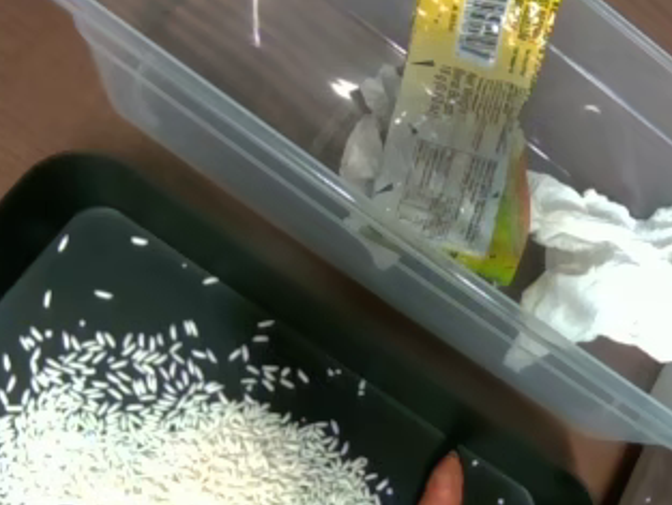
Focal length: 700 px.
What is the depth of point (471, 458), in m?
0.322
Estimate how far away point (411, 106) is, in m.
0.270
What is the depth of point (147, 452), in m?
0.280
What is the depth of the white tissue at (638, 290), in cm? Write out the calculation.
Real size ≈ 6.3 cm
Opposite edges: (626, 343), (656, 213)
Size in pixels = √((656 - 626)² + (343 - 213)²) = 133 px
Depth = focal length · real size / size in pixels = 700 · 6.3 / 133 = 33.2 cm
